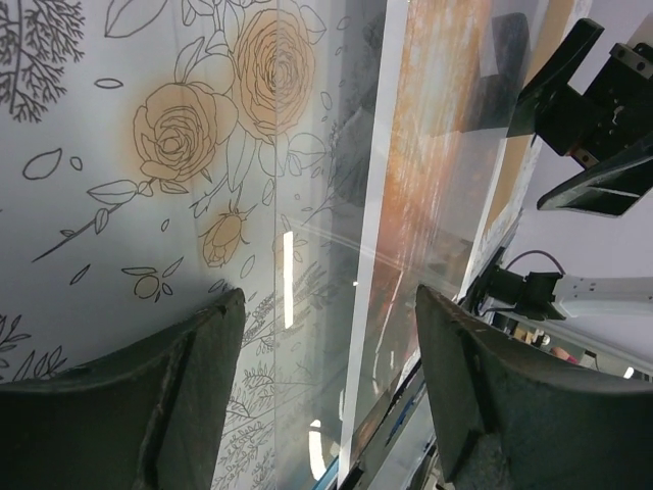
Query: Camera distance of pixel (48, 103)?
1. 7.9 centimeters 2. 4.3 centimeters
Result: 1.
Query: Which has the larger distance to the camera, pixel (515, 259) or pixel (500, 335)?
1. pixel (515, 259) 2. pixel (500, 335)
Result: 1.
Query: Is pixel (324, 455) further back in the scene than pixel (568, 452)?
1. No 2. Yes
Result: 2.
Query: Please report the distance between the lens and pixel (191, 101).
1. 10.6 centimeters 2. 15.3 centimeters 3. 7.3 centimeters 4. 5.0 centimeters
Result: 1.
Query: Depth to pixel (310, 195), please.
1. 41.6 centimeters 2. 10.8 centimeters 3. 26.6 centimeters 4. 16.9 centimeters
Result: 4.
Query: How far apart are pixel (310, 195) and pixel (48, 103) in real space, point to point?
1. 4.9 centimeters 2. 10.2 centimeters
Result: 2.
